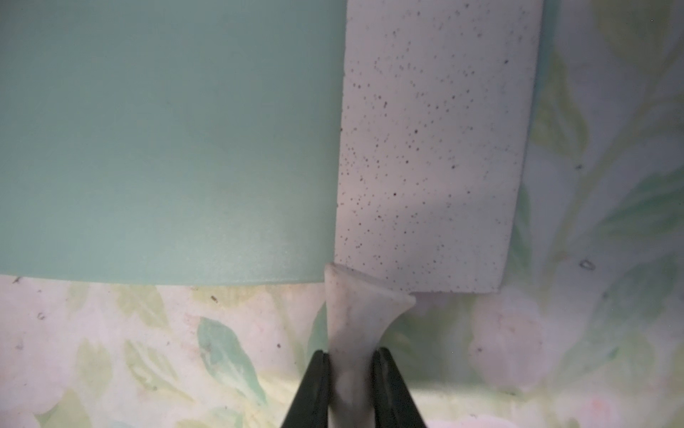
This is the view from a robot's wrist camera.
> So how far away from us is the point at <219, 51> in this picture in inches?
About 3.5 inches.
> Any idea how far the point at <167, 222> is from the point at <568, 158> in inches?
About 6.4 inches.
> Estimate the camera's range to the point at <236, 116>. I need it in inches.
About 3.6 inches.
